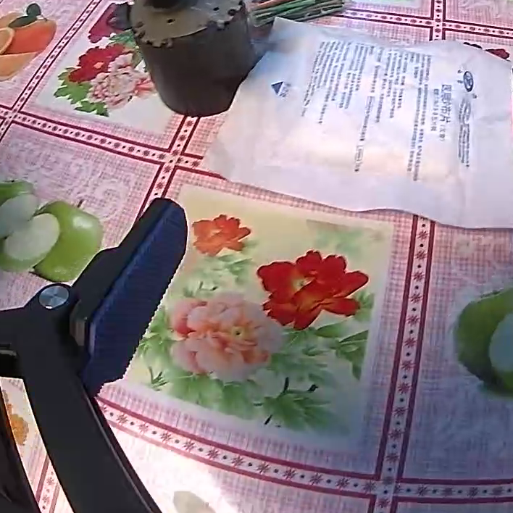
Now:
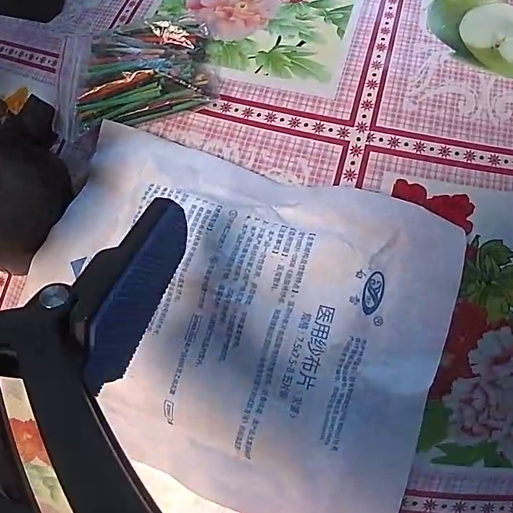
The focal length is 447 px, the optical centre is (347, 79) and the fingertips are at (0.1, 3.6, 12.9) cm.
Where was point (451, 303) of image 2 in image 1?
[511, 95]
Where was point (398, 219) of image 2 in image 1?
[472, 51]
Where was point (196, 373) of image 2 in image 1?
[375, 127]
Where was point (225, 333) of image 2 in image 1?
[391, 102]
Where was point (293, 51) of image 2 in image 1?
out of view
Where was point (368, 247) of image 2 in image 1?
[460, 60]
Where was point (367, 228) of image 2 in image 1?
[457, 54]
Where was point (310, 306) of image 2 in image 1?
[437, 85]
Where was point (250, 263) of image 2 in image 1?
[398, 68]
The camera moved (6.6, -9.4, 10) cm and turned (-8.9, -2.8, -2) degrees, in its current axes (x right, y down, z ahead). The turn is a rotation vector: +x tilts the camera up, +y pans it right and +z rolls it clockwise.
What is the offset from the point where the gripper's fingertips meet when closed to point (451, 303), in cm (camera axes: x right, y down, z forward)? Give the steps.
Match in image 1: (511, 95)
Lens distortion: too large to triangulate
Depth ≈ 11.8 cm
Right of the camera ≈ 3.1 cm
Down from the camera ≈ 6.7 cm
Offset = (right, down, depth) − fingertips = (3.1, 6.7, 11.8) − (0.1, 3.6, 12.9) = (3.0, 3.1, -1.1) cm
Between the fingers? no
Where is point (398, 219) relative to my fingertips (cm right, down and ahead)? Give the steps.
Match in image 1: (472, 51)
Lens distortion: small
Corrected for the turn = (472, 51) rotated by (8.9, 2.8, 2) degrees = (501, -16)
Parallax in y = -16 − 219 = -235 px
Pixels from centre = -16 − 79 = -95 px
Depth = (focal length × move down − pixels from centre × move ahead) ÷ parallax = (447 × (-9.4) − (-95) × 10) ÷ (-235) = (-4201.8 − (-950)) ÷ (-235) = -3251.8 ÷ (-235) = 13.8 cm
Right of the camera ≈ 1.6 cm
Down from the camera ≈ 4.5 cm
Offset = (right, down, depth) − fingertips = (1.6, 4.5, 13.8) − (0.1, 3.6, 12.9) = (1.5, 0.9, 0.9) cm
Between the fingers? maybe
